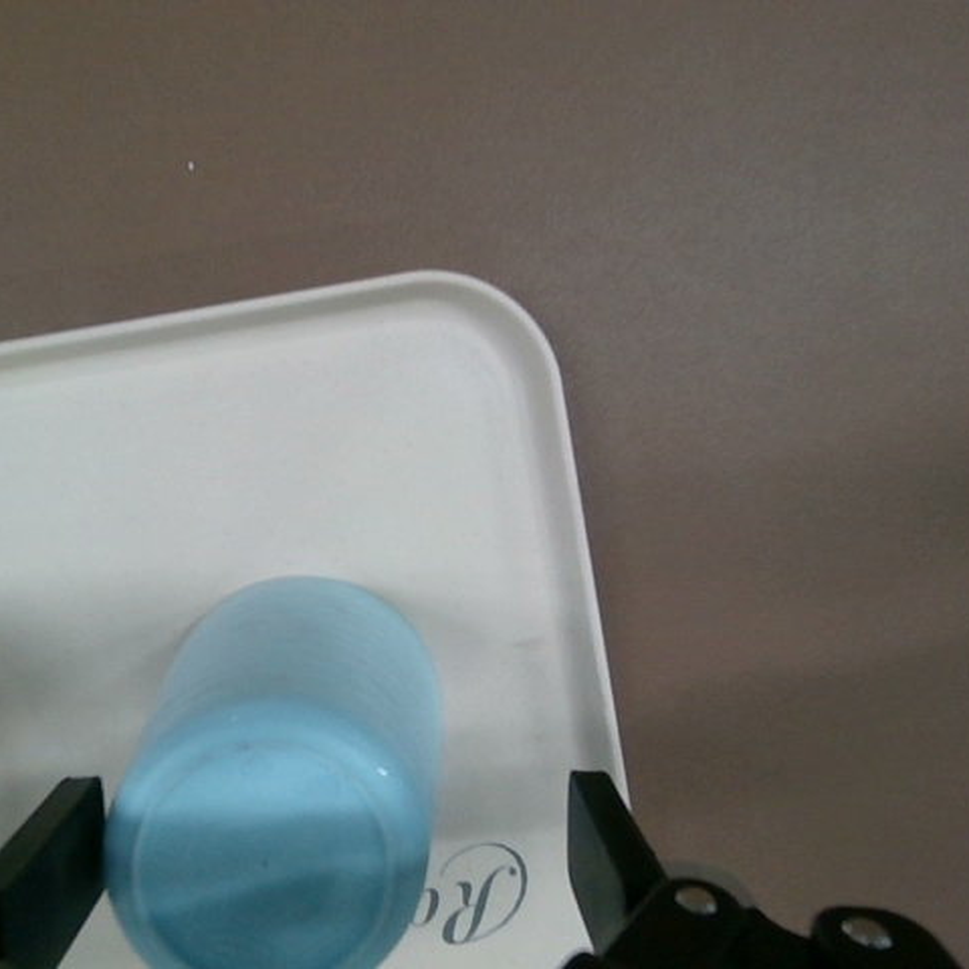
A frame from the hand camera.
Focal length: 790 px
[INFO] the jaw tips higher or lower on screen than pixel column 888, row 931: Higher.
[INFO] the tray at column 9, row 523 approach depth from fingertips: 4.8 cm.
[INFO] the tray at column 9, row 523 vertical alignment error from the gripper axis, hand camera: Up by 5.0 cm.
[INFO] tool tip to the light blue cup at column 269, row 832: 3.8 cm.
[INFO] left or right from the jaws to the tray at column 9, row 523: Left.
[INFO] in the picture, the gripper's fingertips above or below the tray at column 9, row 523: Below.
